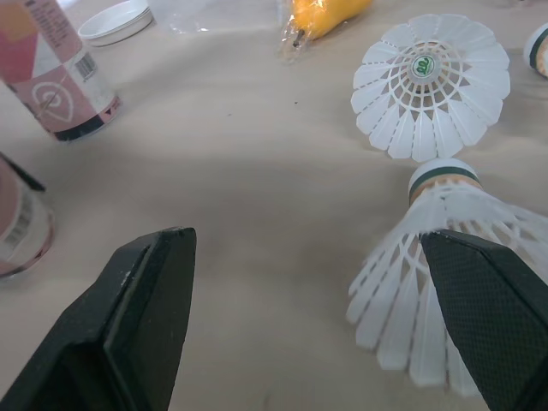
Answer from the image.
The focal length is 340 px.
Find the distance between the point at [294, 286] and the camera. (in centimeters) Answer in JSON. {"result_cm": 13.2}
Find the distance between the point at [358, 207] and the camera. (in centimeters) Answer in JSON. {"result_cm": 15.6}
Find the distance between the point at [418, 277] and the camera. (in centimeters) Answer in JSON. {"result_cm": 12.1}
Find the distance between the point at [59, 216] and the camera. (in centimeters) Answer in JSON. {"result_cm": 21.3}
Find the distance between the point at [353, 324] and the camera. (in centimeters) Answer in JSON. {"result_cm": 11.5}
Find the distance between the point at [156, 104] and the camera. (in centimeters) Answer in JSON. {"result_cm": 29.3}
